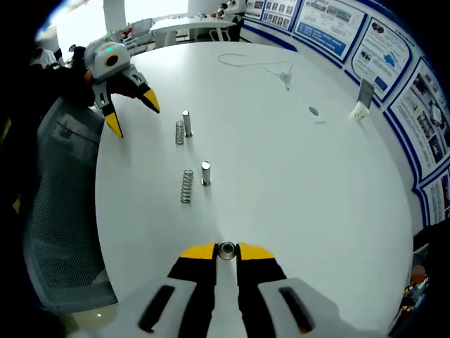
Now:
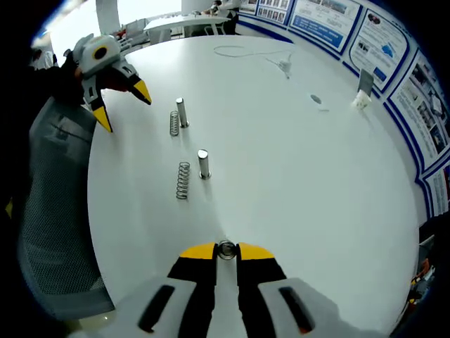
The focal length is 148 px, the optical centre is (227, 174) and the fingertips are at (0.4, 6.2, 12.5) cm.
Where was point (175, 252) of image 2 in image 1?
[175, 252]
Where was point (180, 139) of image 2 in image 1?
[184, 148]
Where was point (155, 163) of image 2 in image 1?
[161, 169]
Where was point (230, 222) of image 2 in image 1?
[229, 225]
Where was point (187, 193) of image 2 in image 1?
[190, 198]
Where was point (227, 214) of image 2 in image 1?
[225, 218]
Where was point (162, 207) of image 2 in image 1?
[167, 210]
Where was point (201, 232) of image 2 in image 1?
[201, 233]
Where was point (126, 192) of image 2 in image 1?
[134, 195]
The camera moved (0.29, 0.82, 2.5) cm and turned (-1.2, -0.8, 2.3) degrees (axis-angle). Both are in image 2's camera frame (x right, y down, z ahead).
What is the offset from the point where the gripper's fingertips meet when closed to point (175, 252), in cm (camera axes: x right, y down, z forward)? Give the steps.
Match in image 1: (175, 252)
Lens distortion: too large to triangulate
Depth ≈ 16.6 cm
Right of the camera ≈ -6.8 cm
Down from the camera ≈ 10.2 cm
From the fingertips = (right, down, depth) - fingertips = (-6.8, 10.2, 16.6) - (0.4, 6.2, 12.5) = (-7.2, 4.0, 4.1) cm
If I closed now, would that point be between the fingertips? no
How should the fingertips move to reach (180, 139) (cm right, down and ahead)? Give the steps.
Match in image 1: (184, 148)
Lens distortion: small
Without the rotation = (184, 148) rotated by (1.2, 0.8, -2.3) degrees = (185, 147)
Parallax in y = 147 - 139 = 8 px, too small to triangulate
Depth ≈ 23.6 cm
Right of the camera ≈ -7.9 cm
Down from the camera ≈ -5.8 cm
From the fingertips = (right, down, depth) - fingertips = (-7.9, -5.8, 23.6) - (0.4, 6.2, 12.5) = (-8.3, -12.0, 11.1) cm
If I closed now, would that point be between the fingertips? no
